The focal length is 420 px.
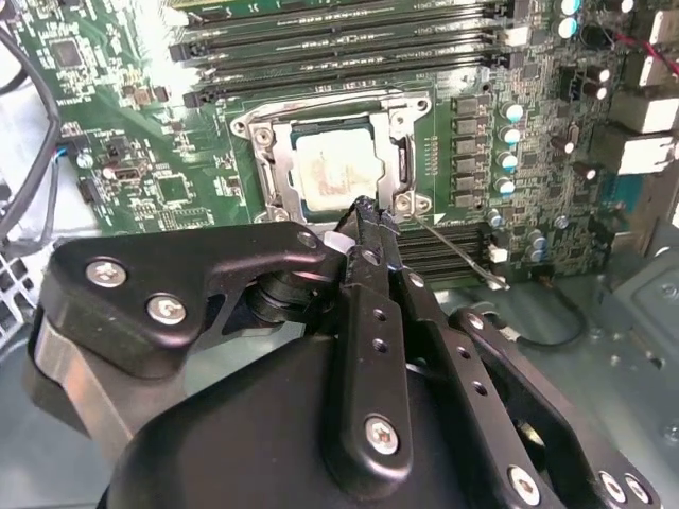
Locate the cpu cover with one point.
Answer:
(330, 116)

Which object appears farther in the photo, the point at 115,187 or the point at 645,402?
the point at 115,187

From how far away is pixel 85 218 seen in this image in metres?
0.259

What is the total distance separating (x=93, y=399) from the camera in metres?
0.065

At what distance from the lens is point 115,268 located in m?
0.071

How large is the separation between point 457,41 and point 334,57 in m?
0.058

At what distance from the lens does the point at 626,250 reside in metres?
0.230

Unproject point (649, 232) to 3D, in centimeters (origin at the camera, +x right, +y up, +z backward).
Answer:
(16.5, 1.1, -22.0)

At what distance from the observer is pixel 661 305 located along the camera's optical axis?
0.628 ft

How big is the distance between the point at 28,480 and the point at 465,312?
0.212 meters

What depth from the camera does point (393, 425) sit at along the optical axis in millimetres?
65

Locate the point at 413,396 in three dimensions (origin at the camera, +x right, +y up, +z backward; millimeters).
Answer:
(15, -28, -83)

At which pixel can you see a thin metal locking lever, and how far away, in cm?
(481, 269), 25.4 cm

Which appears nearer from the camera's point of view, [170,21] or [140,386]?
[140,386]

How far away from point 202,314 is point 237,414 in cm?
1.9

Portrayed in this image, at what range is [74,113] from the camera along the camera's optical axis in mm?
213

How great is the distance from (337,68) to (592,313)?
0.192m

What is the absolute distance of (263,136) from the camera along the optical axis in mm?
214

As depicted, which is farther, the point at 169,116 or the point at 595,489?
the point at 169,116
